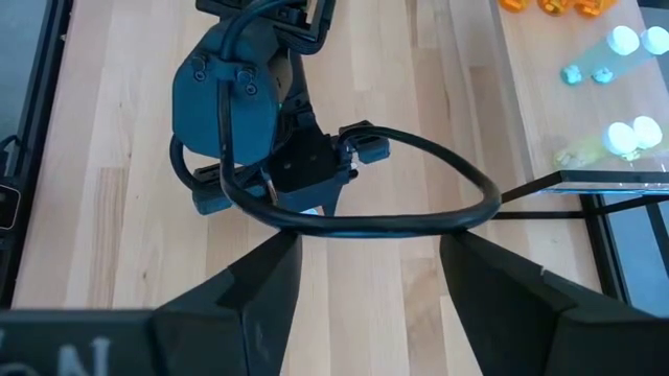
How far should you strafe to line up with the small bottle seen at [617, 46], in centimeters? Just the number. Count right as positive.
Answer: +25.1
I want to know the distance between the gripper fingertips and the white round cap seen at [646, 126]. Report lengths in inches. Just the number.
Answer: 12.5
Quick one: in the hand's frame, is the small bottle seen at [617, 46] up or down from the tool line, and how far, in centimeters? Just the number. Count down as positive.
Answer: -6.9
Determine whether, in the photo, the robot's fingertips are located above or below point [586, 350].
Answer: above
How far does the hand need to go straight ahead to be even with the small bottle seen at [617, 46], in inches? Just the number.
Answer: 9.4
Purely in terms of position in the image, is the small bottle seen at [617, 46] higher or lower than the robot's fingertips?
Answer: higher
